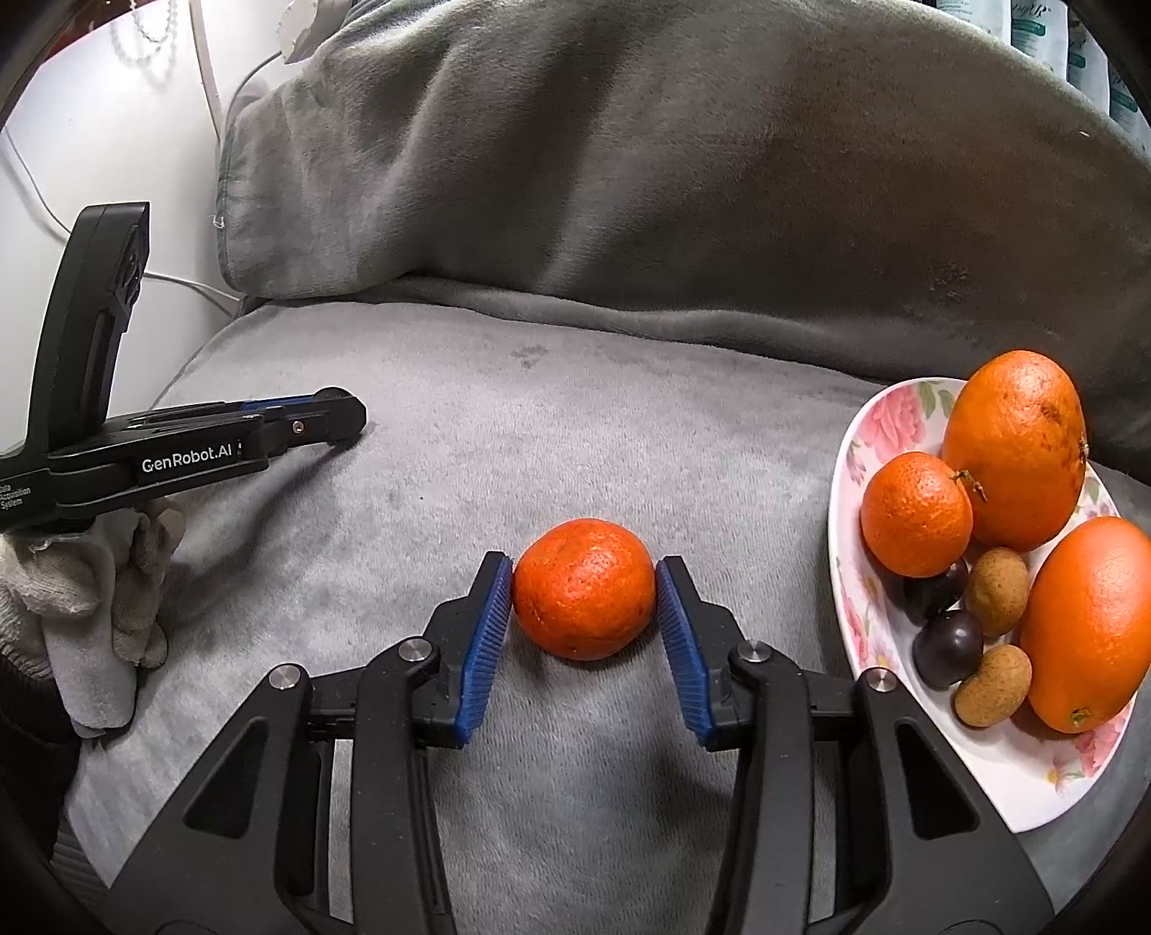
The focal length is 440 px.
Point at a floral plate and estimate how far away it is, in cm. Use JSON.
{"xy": [854, 459], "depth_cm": 12.2}
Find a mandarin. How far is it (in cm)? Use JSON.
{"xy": [583, 587], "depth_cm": 10.5}
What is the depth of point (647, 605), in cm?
11.1
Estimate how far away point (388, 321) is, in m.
0.259
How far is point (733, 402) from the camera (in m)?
0.181
